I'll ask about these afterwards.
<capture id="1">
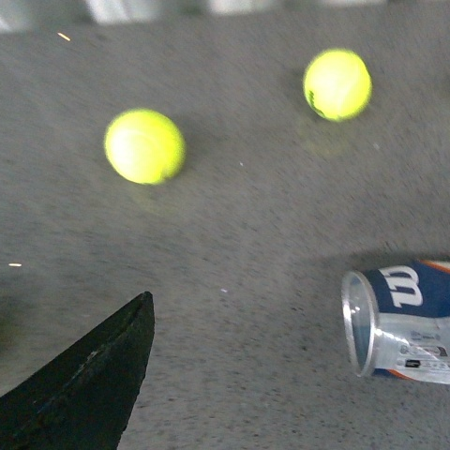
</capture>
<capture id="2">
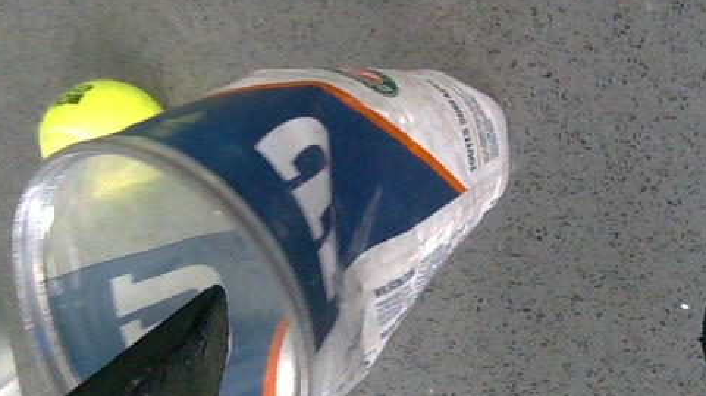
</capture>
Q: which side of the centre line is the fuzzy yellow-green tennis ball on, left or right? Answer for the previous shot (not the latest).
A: right
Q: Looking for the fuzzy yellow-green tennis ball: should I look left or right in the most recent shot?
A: left
